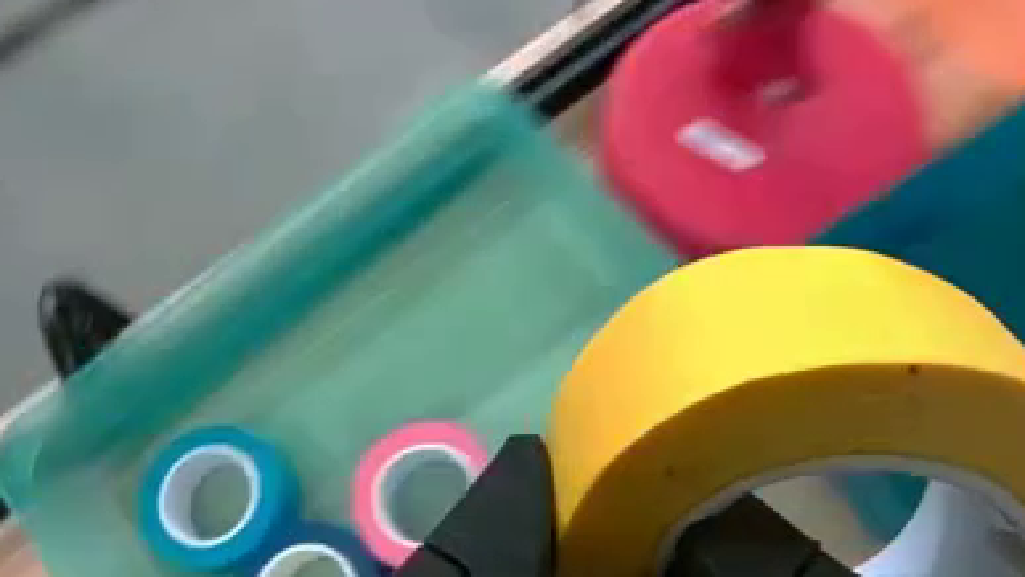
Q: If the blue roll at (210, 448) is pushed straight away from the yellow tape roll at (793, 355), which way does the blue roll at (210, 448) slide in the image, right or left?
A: left
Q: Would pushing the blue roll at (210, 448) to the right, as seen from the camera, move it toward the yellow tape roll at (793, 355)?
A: yes
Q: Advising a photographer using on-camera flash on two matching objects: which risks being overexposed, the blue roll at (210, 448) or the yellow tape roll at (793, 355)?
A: the yellow tape roll
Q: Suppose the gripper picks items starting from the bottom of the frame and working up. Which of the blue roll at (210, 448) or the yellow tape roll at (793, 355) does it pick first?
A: the blue roll
